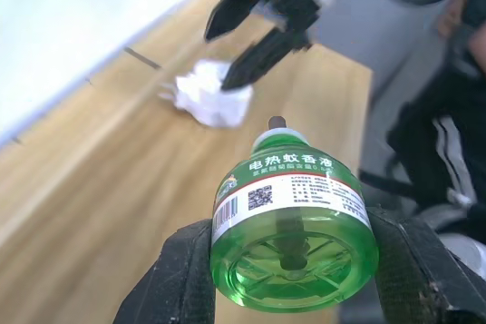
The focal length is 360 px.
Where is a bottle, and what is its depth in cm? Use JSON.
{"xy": [295, 246], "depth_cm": 8.3}
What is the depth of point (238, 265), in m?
0.088
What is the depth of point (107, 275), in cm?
25.2
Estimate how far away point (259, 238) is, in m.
0.081
